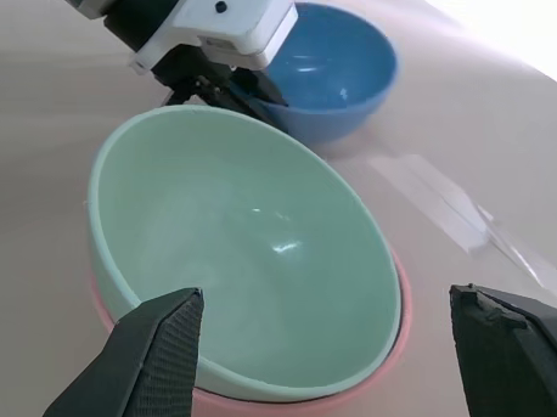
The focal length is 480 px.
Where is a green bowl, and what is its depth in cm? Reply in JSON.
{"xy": [208, 201], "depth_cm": 24.1}
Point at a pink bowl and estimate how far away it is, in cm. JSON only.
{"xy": [230, 413], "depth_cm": 15.9}
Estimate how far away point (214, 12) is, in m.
0.246
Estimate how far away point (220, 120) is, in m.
0.229
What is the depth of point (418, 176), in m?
0.398
